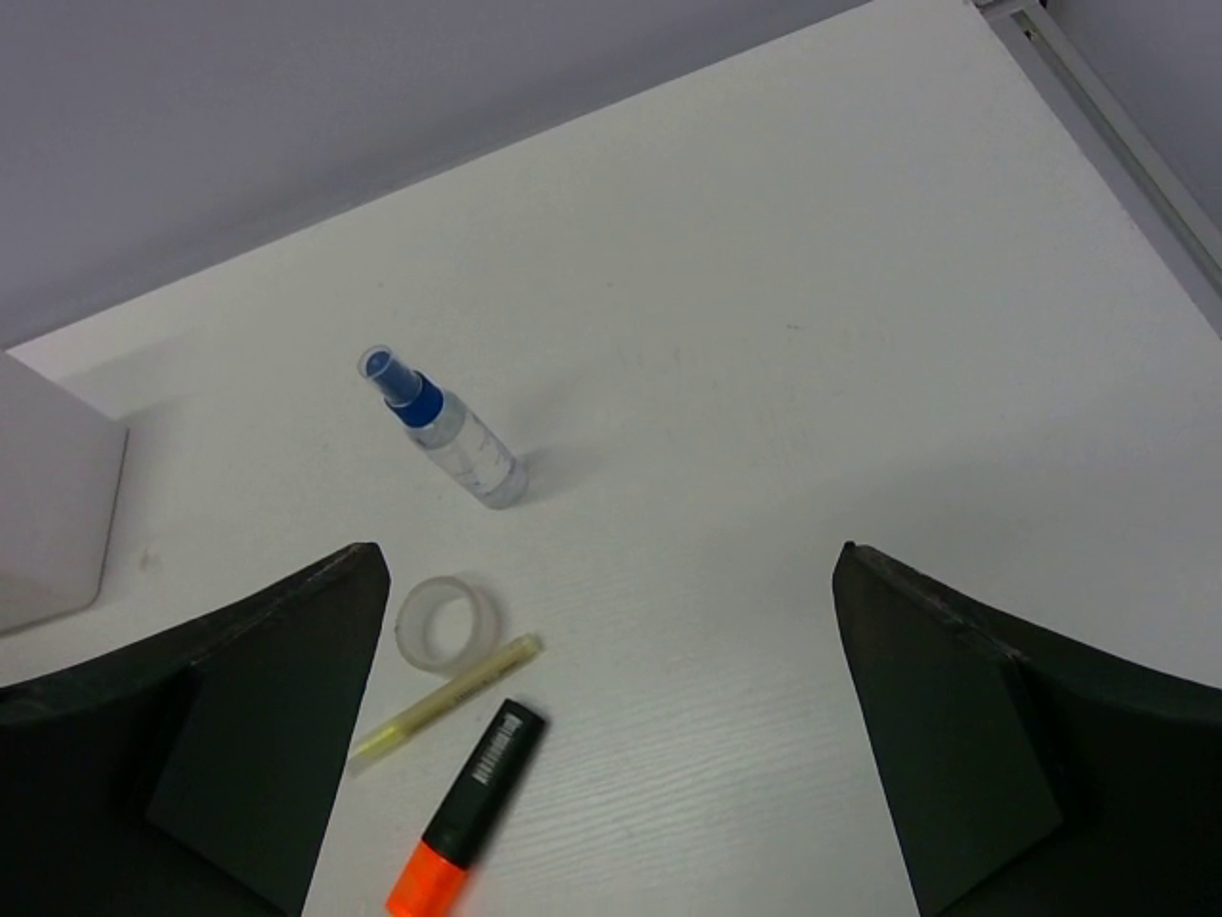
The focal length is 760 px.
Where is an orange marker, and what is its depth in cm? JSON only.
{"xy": [430, 883], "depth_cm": 33.1}
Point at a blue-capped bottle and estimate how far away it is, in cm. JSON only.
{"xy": [434, 415], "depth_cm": 34.8}
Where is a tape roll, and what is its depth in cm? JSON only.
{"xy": [434, 593], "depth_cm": 40.4}
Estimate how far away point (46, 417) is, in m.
0.488
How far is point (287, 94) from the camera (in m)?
0.536
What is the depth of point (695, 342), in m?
0.434
